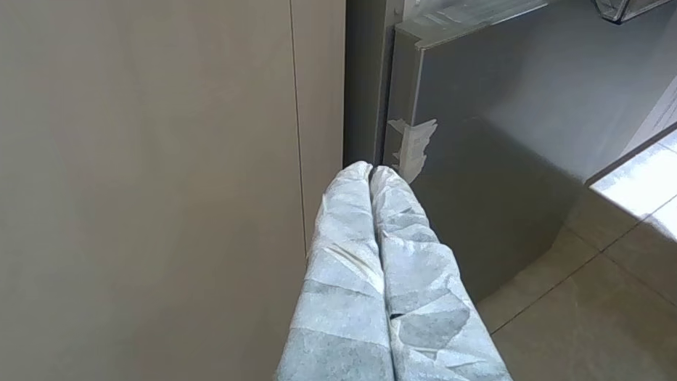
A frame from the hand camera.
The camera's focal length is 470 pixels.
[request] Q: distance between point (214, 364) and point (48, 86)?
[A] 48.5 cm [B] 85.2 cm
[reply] [A]
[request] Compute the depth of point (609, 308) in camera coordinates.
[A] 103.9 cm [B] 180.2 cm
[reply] [A]
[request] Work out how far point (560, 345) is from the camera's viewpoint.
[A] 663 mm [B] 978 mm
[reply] [B]
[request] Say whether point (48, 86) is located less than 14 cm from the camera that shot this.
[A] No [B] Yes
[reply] [A]
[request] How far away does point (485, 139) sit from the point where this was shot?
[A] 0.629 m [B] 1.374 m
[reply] [A]
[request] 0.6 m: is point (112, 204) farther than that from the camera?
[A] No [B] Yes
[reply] [A]
